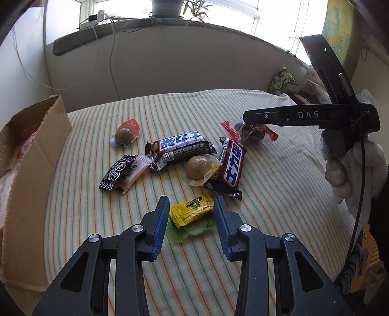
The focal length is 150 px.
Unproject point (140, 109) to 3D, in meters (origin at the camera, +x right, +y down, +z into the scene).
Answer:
(-0.086, -0.088, 0.233)

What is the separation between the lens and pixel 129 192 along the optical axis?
5.52 inches

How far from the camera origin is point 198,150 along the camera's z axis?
0.168 meters

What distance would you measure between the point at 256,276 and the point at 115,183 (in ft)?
0.471

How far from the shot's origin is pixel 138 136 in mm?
187

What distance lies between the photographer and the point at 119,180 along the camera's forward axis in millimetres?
141

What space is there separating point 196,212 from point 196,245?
0.097 ft

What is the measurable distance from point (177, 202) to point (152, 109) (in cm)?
16.9

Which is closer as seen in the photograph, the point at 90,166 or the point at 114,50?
the point at 90,166

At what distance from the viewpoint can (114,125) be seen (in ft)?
0.658

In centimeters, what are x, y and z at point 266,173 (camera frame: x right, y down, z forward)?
(9.7, 1.6, 17.8)

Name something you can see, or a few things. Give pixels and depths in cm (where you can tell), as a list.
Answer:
- yellow snack packet (192,210): 12.5 cm
- pink packet (135,172): 14.7 cm
- open cardboard box (32,170)
- green packet (196,231): 11.9 cm

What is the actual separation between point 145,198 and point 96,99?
0.580m

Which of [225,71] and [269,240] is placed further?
[225,71]

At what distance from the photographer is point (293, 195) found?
0.158 metres

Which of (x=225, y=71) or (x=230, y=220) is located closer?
(x=230, y=220)

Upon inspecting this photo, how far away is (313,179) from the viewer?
177 millimetres

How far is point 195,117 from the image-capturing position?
0.235 meters
